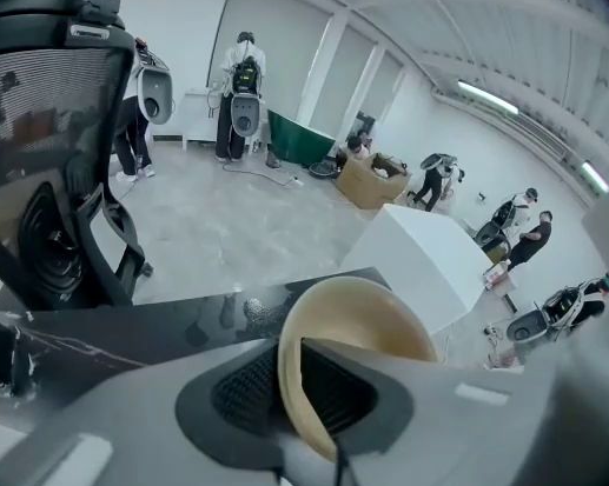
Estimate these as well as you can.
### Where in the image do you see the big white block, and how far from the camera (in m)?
[422, 265], 0.83 m

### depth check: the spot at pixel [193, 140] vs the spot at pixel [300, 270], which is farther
The spot at pixel [193, 140].

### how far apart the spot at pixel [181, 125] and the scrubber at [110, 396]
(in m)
Can't see any scrubber.

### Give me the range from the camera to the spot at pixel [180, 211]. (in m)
1.24 m.

